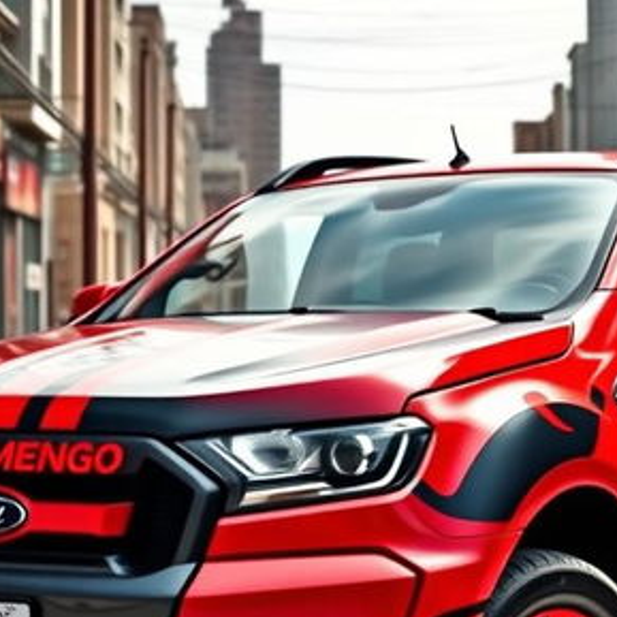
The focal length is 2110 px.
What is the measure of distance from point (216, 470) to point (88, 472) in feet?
0.89

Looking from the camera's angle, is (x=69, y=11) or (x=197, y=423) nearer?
(x=197, y=423)

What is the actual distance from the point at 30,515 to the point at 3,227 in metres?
34.5

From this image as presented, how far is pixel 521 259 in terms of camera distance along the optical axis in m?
5.50

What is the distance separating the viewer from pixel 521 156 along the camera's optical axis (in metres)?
6.09

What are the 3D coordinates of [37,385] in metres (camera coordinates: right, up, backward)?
(-0.59, -0.17, -4.59)

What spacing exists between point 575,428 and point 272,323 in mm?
906

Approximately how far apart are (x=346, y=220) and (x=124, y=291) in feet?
2.29

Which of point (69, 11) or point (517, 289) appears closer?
point (517, 289)

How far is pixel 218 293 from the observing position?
236 inches

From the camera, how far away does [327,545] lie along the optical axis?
4.25 meters

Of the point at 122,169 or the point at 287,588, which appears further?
the point at 122,169

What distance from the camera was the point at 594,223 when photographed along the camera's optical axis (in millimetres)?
5562

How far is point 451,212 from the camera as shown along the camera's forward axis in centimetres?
584

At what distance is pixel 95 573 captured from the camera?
4.26m

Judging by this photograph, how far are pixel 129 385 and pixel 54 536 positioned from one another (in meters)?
0.36

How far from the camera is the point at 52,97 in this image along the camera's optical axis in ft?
155

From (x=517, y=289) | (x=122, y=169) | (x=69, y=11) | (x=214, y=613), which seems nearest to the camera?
(x=214, y=613)

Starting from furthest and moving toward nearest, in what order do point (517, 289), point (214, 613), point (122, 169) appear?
point (122, 169) → point (517, 289) → point (214, 613)

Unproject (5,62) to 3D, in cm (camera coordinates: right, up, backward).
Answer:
(-522, 422, -3691)

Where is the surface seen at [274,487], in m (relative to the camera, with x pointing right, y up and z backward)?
(-0.07, -0.36, -4.26)

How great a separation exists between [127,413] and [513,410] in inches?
34.3

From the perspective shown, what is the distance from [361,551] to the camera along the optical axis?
426 centimetres
